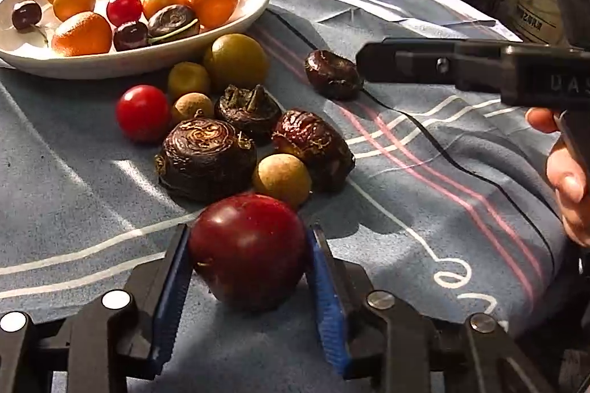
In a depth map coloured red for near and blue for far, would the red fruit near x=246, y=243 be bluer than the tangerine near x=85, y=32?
no

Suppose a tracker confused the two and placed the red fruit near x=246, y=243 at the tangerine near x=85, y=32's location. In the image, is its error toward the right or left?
left

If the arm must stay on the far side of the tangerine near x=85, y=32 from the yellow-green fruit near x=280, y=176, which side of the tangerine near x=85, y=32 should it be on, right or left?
left

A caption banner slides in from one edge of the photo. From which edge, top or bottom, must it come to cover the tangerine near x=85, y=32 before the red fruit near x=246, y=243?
top

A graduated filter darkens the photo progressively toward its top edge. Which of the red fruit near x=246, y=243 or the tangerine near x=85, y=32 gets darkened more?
the tangerine

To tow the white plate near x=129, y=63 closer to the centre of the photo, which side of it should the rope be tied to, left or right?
right

